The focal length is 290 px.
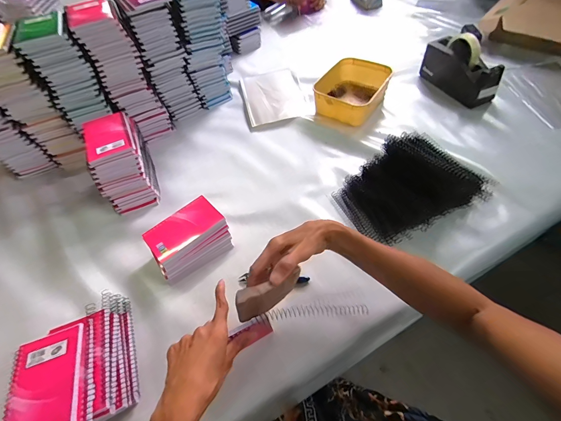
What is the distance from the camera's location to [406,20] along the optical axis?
1.100 m

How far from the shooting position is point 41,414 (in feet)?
1.144

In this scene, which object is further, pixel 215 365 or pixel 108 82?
pixel 108 82

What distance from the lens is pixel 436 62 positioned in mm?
772

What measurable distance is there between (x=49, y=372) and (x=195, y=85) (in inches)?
27.54

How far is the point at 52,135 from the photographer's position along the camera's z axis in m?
0.688

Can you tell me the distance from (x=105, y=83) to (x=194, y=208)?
14.98 inches

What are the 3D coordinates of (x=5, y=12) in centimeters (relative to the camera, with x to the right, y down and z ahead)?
(-69.7, -50.2, 72.9)

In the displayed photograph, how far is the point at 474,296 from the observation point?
0.357 m

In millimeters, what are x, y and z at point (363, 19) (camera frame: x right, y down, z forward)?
(349, -796, 1188)

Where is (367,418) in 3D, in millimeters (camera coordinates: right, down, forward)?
(145, 345, 480)

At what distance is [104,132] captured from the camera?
0.575m

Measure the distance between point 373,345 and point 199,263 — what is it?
0.328m

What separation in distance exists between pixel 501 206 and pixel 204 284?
56.9 centimetres

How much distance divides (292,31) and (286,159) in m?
0.843

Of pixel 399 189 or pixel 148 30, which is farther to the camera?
pixel 148 30

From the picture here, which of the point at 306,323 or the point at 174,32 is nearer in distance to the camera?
the point at 306,323

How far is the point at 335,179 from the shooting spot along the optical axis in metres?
0.630

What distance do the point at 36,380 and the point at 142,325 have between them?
0.136 meters

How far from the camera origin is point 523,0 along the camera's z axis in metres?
0.950

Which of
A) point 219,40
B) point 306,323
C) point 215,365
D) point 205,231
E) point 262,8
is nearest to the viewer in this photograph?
point 215,365

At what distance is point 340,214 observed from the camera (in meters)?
0.575

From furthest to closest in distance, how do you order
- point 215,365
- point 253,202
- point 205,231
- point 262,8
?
point 262,8 > point 253,202 > point 205,231 > point 215,365
